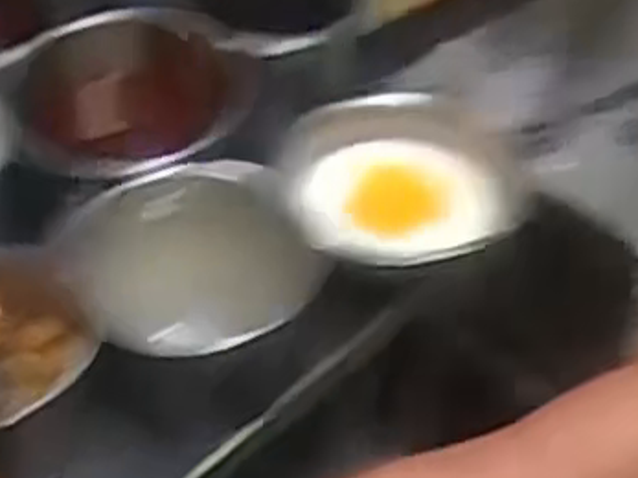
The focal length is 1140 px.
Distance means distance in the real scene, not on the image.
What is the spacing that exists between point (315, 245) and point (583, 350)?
260 mm

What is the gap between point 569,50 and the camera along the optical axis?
1.077 meters

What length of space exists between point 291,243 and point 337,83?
226 millimetres

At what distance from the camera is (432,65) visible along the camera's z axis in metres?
0.992

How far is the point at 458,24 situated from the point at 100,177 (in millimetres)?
456

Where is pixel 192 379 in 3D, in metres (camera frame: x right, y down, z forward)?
(-0.081, 0.090, 0.725)

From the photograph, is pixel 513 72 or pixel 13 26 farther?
pixel 513 72

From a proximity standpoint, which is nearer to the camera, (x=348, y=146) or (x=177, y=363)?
(x=177, y=363)

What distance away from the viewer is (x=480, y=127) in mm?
904

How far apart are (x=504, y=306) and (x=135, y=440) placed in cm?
28.5

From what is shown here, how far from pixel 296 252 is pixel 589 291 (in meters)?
0.230

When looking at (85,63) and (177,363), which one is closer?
(177,363)

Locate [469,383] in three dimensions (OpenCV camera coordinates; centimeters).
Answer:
(11.4, 11.1, 89.2)

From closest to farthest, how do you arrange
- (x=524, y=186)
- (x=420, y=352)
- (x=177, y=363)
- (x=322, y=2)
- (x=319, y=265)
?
(x=177, y=363), (x=319, y=265), (x=420, y=352), (x=524, y=186), (x=322, y=2)

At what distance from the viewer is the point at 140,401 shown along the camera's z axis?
0.711 metres

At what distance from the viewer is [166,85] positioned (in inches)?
36.26

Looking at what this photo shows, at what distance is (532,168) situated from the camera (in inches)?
37.66

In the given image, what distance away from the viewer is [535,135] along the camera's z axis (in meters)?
0.942

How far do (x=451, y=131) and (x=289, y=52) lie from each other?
0.140 m

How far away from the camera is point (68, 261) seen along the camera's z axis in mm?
702

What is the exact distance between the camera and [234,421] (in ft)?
2.507

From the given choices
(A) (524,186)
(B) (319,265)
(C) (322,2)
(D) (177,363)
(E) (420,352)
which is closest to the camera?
(D) (177,363)

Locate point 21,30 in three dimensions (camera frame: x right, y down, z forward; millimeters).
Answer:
(-245, -172, 924)
